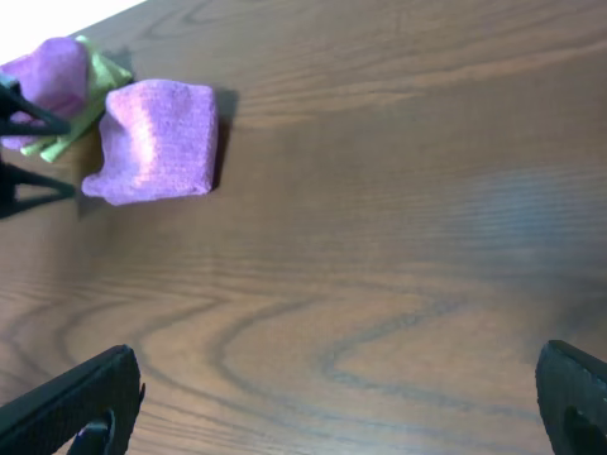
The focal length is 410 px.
Operator: Between the spot at pixel (47, 58) and the spot at pixel (357, 384), which is at greater depth?
Robot: the spot at pixel (47, 58)
Operator: Next: depth of the spot at pixel (310, 65) minus depth of the spot at pixel (529, 132). Measure in m. No need to be exact.
Robot: 0.15 m
Operator: Determine the distance from the spot at pixel (47, 58) to the spot at pixel (462, 285). Measure in m. No need to be exact.
Robot: 0.59 m
Operator: I need to know if the spot at pixel (410, 331) is closer than 0.44 m to the camera.
Robot: yep
Operator: distance from camera to the spot at pixel (462, 285), in m? No need to be exact.
Robot: 0.26 m
